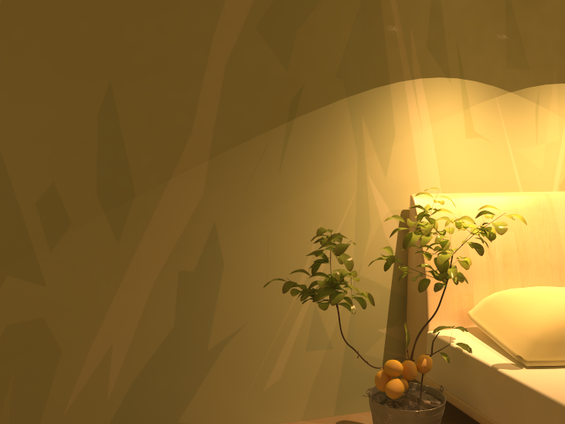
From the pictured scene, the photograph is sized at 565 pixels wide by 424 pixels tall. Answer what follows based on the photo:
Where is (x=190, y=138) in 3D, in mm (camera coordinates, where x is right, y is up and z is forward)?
(-331, 263, 2466)

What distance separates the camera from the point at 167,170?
2.45m

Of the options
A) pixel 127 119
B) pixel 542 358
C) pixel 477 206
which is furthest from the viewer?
pixel 477 206

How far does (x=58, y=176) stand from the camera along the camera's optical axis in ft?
7.67

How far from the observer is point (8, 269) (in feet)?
7.62

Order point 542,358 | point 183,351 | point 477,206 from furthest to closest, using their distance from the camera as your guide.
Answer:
1. point 477,206
2. point 183,351
3. point 542,358

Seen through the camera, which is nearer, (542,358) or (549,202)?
(542,358)

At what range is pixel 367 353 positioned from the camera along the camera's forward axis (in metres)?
2.79

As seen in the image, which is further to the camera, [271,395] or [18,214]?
[271,395]

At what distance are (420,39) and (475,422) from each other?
153 cm

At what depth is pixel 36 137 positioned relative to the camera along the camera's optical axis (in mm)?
2300

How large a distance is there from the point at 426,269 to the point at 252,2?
120cm

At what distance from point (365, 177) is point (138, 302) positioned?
38.9 inches

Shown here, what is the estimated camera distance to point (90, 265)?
94.6 inches

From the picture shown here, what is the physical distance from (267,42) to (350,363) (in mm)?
1303

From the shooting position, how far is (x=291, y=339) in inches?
105

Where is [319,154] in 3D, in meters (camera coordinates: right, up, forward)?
(0.14, 0.22, 2.63)

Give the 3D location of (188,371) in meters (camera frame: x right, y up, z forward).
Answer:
(-0.34, -0.59, 2.56)

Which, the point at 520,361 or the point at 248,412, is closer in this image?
the point at 520,361

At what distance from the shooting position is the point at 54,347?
2.40 m

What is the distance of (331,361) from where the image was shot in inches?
108

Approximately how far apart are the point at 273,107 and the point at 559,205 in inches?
52.1

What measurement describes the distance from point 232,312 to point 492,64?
4.85ft
